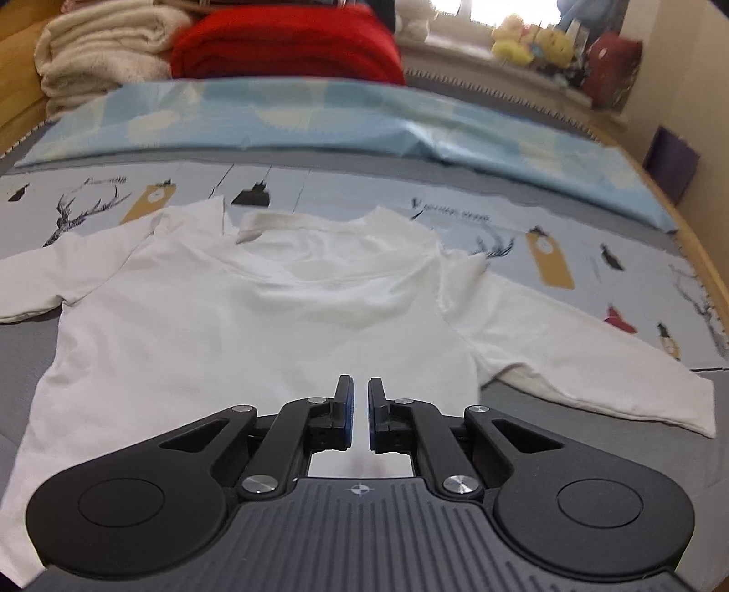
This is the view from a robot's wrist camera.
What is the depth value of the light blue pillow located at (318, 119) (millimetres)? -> 600
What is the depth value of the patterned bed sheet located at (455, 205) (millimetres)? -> 508
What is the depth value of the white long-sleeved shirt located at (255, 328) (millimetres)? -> 319
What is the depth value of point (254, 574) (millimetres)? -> 36
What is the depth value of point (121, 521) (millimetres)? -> 39
